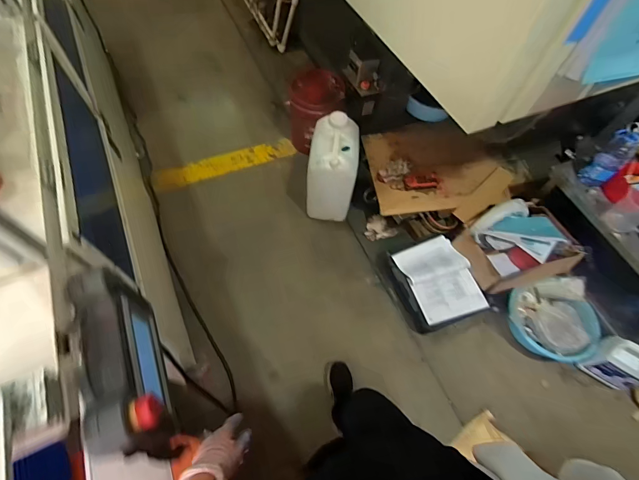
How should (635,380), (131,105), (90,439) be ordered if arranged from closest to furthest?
(90,439) → (635,380) → (131,105)

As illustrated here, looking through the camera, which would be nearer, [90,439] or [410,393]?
[90,439]

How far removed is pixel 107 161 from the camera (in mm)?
1011

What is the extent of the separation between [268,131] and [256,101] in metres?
0.200

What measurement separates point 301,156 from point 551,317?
141.3 centimetres

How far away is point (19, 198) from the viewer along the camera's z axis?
584 mm

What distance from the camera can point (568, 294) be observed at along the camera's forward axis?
1.491 m

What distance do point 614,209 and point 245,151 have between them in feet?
5.710

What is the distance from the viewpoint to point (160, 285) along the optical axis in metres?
1.377

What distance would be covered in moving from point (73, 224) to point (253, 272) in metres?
1.275

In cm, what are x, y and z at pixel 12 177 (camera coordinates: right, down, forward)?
(-54.7, -11.2, 60.7)

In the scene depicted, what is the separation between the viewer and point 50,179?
2.054ft

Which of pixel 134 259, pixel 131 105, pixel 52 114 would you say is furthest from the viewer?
pixel 131 105

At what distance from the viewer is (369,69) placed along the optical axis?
1.630m

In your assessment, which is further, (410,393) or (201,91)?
(201,91)

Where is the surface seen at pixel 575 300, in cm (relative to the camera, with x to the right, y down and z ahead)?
(111.7, 26.3, 147.7)

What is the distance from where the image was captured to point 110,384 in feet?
1.652

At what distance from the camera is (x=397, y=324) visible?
1509mm

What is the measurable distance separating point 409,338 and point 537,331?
0.509 metres

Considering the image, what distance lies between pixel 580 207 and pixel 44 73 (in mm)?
1788

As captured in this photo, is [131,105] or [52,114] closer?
[52,114]

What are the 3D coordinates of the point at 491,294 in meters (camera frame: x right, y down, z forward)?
(0.749, 0.234, 1.481)

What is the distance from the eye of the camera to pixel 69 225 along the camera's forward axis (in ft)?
1.991
